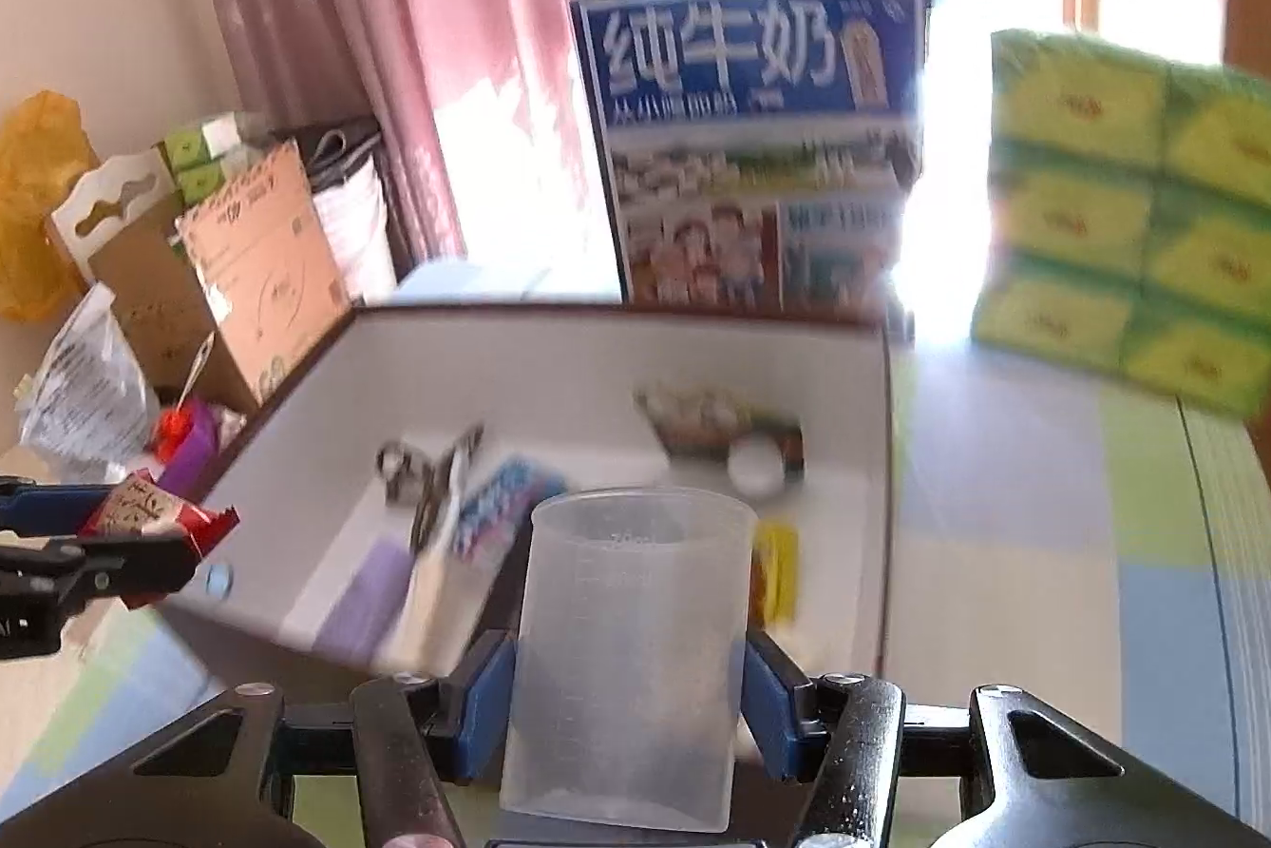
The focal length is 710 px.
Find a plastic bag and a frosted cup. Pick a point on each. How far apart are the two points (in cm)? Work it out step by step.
Plastic bag: at (33, 280), depth: about 105.2 cm
Frosted cup: at (635, 607), depth: about 12.0 cm
Offset in the image plane: about 130.6 cm
Depth offset = 105.2 - 12.0 = 93.2 cm
Total distance = sqrt(offset in the image plane^2 + depth offset^2) = sqrt(130.6^2 + 93.2^2) = 160.4 cm
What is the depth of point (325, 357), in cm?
42.3
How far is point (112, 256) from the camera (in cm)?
96.2
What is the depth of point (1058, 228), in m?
0.419
